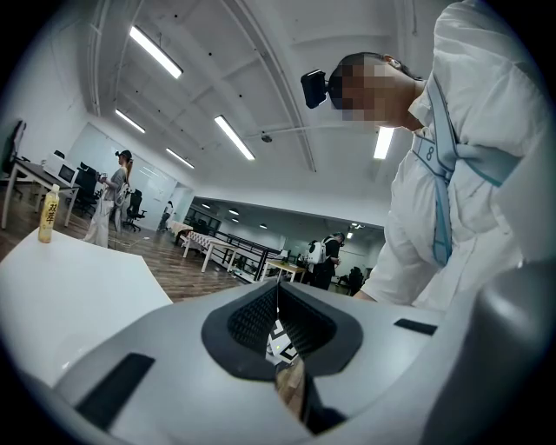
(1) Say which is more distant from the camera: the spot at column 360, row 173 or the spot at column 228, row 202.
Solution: The spot at column 228, row 202, I'd say.
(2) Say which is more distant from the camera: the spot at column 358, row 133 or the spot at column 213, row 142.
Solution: The spot at column 213, row 142, I'd say.
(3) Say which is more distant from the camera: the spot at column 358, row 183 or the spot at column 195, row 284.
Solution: The spot at column 358, row 183, I'd say.
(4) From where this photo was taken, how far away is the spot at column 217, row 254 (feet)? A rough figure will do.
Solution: Roughly 13 feet from the viewpoint.
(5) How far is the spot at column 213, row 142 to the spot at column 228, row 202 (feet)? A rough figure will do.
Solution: Around 7 feet, point to point.
